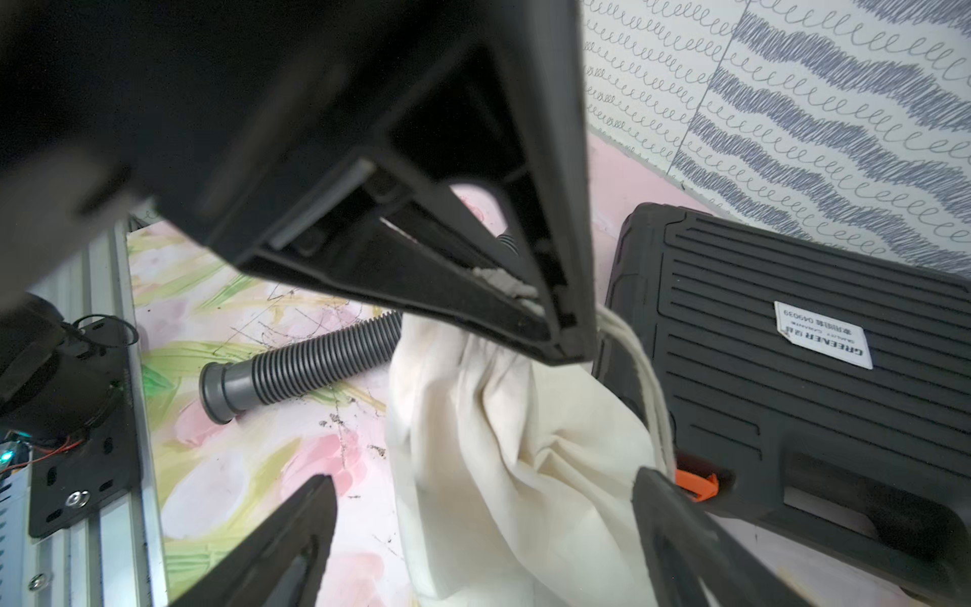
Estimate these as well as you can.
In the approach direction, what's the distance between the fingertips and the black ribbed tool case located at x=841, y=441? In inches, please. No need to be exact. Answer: 5 in
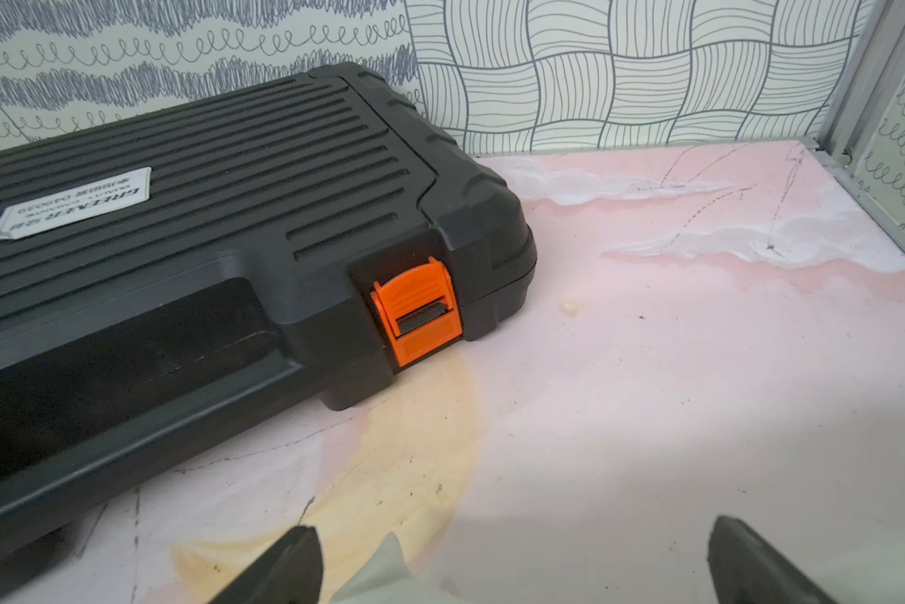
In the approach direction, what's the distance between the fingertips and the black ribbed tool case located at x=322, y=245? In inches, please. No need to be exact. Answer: 5 in
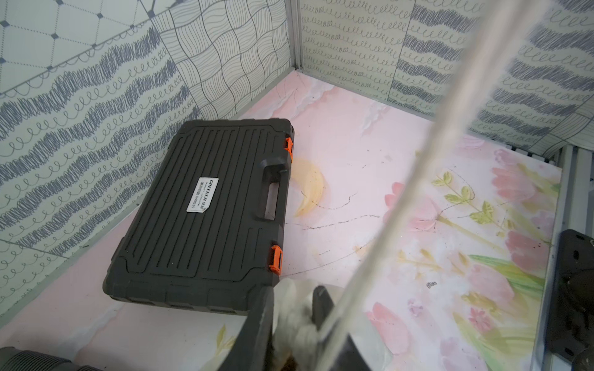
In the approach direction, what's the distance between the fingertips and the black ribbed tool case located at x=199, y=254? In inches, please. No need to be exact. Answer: 7 in
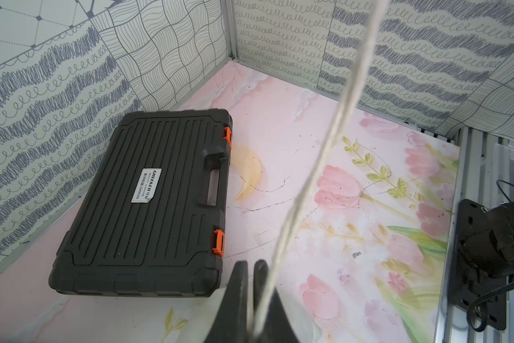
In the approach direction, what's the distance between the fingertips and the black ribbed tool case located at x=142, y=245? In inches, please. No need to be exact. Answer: 7 in
